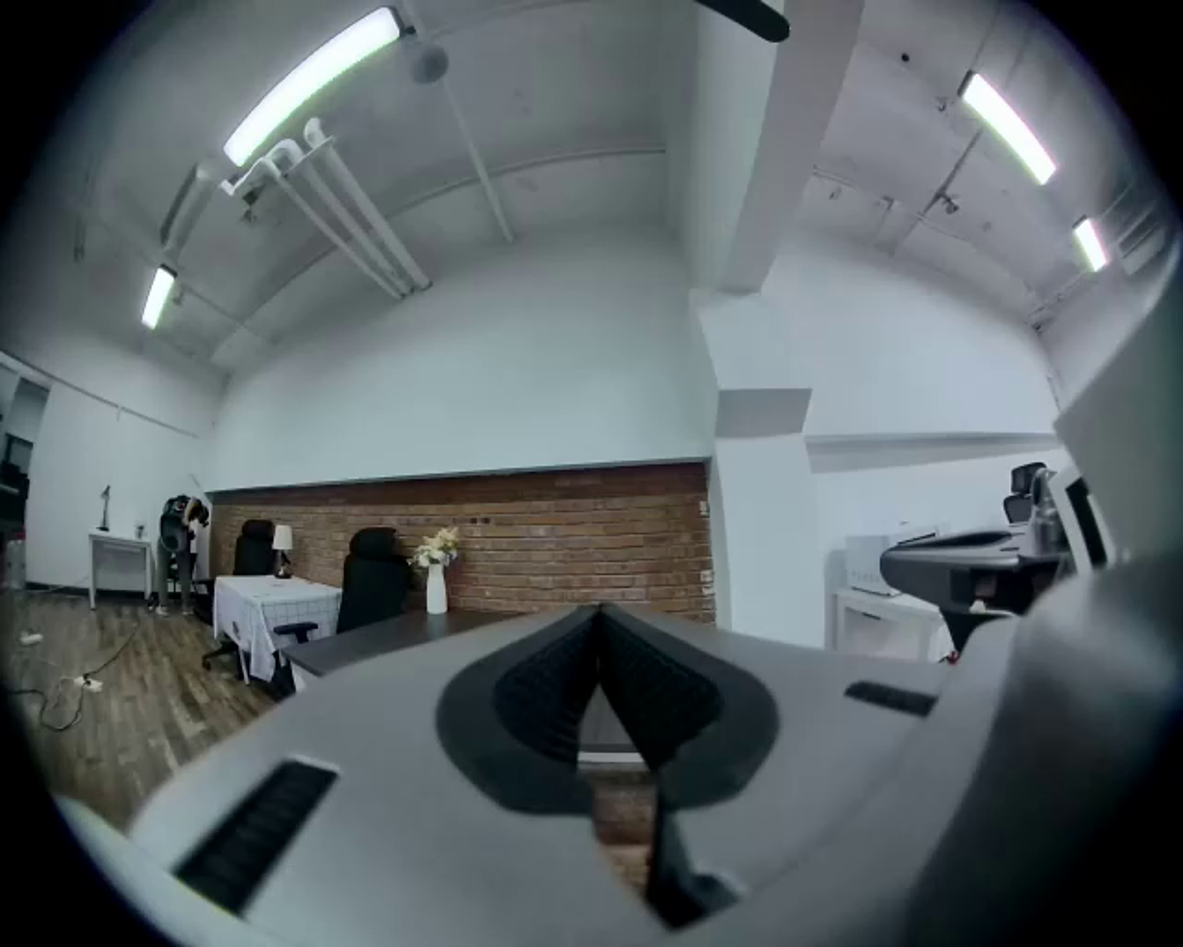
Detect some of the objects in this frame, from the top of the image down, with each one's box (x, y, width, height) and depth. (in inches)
- black office chair: [274, 527, 138, 117]; 46.4 in
- white vase with flowers: [409, 527, 49, 87]; 45.1 in

